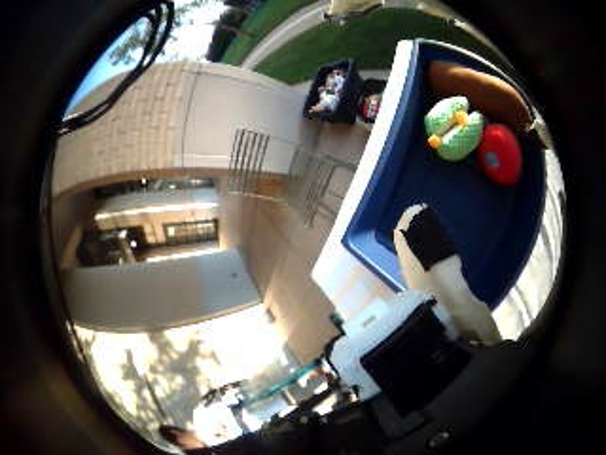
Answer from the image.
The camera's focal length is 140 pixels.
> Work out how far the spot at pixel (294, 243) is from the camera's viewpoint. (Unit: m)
1.85 m.
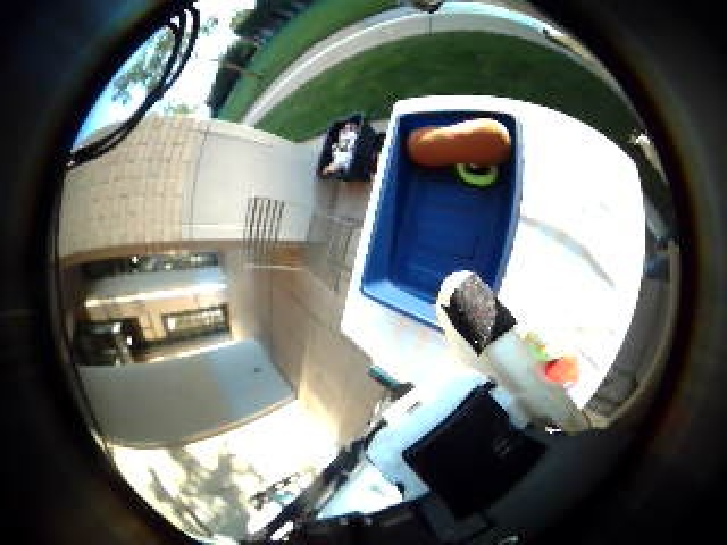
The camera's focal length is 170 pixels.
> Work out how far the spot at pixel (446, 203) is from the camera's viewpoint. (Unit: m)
0.32 m.
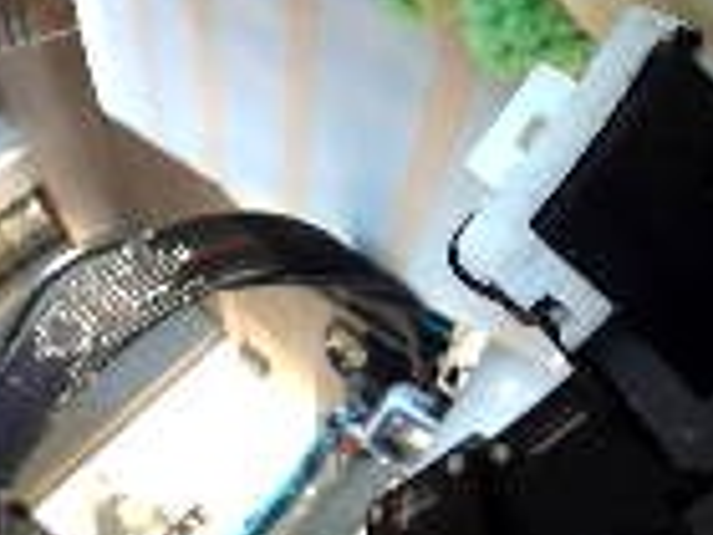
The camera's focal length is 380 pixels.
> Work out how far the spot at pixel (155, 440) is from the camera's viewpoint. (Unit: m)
2.63 m.
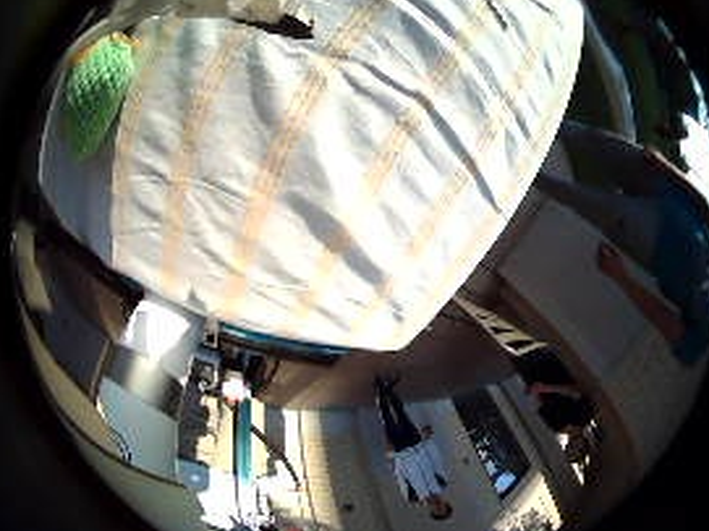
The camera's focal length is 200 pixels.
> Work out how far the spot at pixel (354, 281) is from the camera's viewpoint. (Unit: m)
0.17 m.
